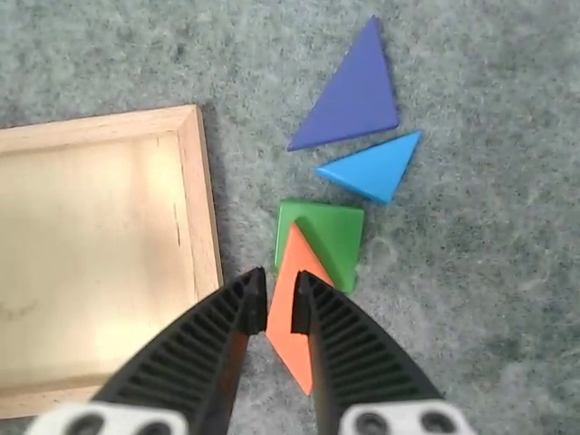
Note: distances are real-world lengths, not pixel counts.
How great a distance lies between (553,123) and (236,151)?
0.14 meters

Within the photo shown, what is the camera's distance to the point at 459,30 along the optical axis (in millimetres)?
182

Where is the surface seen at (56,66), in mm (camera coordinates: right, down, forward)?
(-109, -68, 184)

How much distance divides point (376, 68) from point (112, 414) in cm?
15.7

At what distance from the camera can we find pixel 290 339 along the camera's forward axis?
171mm

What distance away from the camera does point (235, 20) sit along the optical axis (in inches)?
7.23

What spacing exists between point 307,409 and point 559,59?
191 millimetres

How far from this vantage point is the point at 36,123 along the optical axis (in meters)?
0.18

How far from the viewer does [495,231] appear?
0.18 m

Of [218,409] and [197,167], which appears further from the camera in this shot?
[197,167]

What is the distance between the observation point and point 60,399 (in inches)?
7.10

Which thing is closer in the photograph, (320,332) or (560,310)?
(320,332)

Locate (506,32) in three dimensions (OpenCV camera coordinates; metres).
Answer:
(0.092, -0.082, 0.182)

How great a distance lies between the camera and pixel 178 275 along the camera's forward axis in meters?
0.18

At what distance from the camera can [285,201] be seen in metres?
0.18

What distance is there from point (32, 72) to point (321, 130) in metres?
0.13

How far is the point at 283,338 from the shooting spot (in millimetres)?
171

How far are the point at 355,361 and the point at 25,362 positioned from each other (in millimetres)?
164

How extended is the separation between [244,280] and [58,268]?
10.7 centimetres

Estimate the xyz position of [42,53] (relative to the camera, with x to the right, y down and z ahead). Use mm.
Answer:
(-116, -74, 184)
